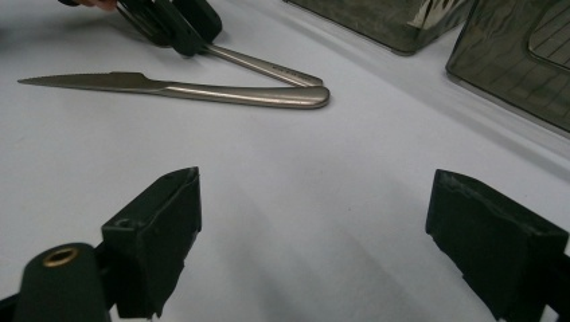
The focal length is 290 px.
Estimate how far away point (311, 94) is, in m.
0.182
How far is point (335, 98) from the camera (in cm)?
18.6
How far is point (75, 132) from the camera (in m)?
0.182
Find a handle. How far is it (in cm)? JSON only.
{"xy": [288, 97], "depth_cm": 18.2}
